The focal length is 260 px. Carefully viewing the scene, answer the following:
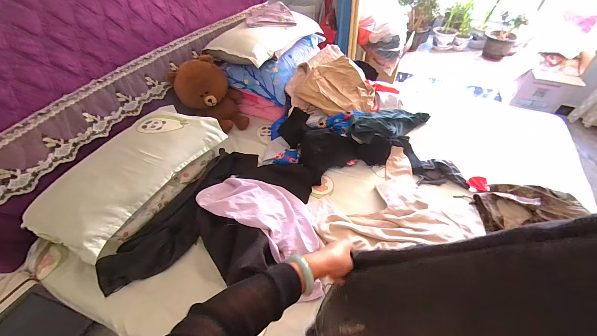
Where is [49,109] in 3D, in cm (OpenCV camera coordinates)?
(-97.8, -23.0, 101.0)

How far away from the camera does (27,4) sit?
964 millimetres

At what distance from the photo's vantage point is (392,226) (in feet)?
3.191

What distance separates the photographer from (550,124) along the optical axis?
1559 millimetres

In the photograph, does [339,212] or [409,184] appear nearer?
[339,212]

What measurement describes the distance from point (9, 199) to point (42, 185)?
0.402ft

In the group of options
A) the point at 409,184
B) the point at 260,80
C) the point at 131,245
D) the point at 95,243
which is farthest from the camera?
the point at 260,80

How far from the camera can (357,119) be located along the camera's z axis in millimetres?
1266

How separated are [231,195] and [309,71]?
822 mm

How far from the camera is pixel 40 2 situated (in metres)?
0.989

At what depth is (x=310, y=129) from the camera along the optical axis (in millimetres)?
1270

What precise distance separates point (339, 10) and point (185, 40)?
1.641 meters

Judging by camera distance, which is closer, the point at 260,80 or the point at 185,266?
the point at 185,266

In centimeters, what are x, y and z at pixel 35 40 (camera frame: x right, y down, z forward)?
(-100.6, -48.6, 98.3)

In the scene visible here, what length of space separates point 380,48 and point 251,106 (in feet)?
5.274

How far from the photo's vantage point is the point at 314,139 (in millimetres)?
1238

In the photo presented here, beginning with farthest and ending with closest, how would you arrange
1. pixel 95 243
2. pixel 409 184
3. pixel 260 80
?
pixel 260 80, pixel 409 184, pixel 95 243

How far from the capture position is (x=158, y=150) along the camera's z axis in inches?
42.15

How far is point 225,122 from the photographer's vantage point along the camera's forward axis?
1.491m

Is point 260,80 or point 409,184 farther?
point 260,80

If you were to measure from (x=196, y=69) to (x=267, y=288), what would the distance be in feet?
4.346

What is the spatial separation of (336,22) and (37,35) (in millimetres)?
2254

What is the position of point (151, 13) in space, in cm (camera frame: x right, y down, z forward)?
(-73.8, -77.8, 129.2)
